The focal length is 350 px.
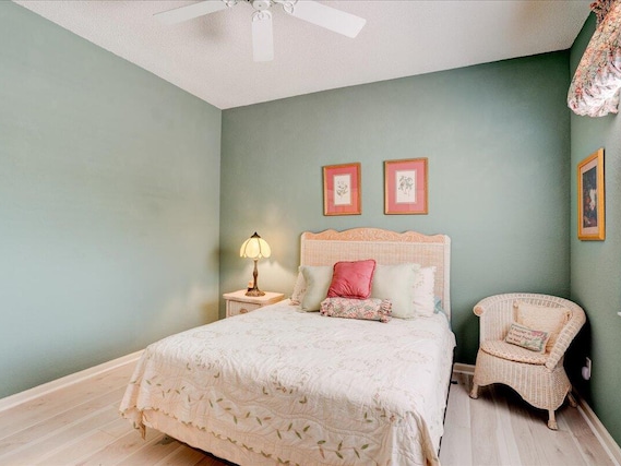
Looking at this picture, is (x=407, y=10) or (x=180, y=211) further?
(x=180, y=211)

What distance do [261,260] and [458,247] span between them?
215 centimetres

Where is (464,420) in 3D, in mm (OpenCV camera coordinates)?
(1023, 1253, 2358)

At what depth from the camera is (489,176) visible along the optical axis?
10.4 ft

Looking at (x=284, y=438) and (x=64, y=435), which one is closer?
(x=284, y=438)

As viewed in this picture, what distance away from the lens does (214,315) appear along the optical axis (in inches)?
171

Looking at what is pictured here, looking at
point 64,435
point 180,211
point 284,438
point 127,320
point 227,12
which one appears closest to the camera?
point 284,438

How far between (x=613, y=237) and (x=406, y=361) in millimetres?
1485

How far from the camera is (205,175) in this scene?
4.19 m

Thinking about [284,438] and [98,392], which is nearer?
[284,438]

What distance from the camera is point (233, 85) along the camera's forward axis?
12.2ft

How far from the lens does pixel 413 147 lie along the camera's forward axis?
3.44m

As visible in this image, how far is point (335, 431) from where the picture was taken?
56.3 inches

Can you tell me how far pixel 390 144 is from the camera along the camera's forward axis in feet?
11.6

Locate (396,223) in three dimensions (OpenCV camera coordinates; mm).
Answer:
(853, -98, 3496)

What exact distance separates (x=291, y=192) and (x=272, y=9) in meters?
1.93

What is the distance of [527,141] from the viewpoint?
305cm

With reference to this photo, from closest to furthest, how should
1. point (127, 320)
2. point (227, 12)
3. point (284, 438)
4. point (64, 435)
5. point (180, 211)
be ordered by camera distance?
1. point (284, 438)
2. point (64, 435)
3. point (227, 12)
4. point (127, 320)
5. point (180, 211)

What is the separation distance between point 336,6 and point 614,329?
2.66m

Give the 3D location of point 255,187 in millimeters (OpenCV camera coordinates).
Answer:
(-664, -553, 4190)

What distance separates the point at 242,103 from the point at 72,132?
6.46 feet

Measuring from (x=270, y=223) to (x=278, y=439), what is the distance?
2.79 metres

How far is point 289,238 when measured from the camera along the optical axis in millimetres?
3999
